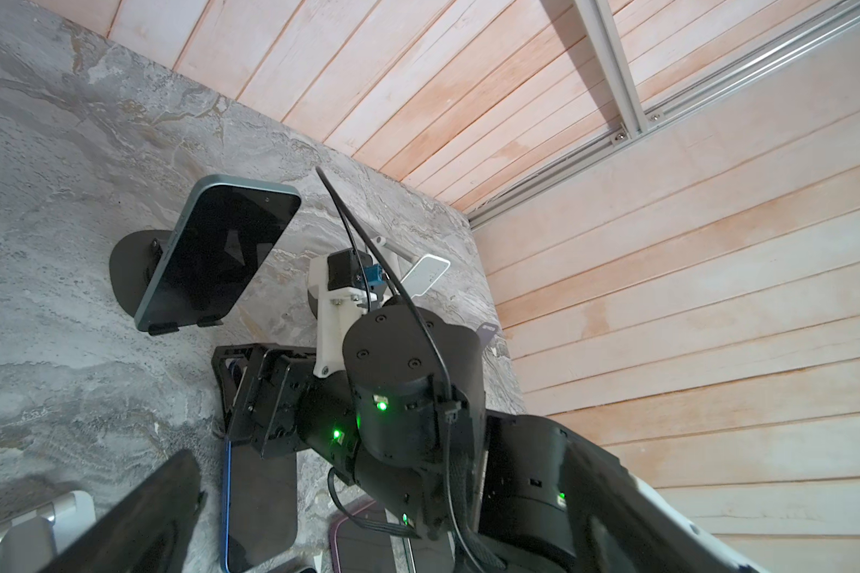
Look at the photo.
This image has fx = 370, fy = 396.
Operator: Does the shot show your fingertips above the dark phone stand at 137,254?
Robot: No.
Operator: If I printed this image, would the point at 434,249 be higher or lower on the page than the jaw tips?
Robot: The point at 434,249 is higher in the image.
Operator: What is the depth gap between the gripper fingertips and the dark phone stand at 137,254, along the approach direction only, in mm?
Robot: 222 mm or so.
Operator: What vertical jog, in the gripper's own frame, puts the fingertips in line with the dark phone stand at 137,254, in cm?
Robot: It's 5.0 cm down in the gripper's frame.
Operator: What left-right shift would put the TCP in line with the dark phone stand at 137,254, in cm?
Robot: Close to 20.3 cm to the left.
